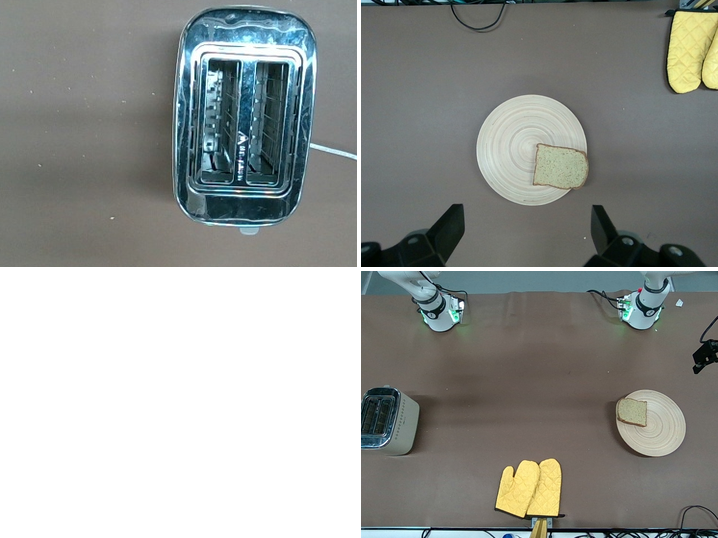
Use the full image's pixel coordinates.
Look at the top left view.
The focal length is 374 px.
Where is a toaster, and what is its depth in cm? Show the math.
Location: (240, 130)
Endpoints: (235, 226), (250, 7)
Apparent span = √((250 - 235)² + (226 - 7)²) = 220 px
Actual span ≈ 24.3 cm
Distance from the camera = focal length × actual span / apparent span = 374 × 24.3 / 220 = 41.3 cm
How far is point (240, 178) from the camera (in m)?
0.423
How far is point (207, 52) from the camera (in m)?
0.394
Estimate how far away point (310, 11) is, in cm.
55.8
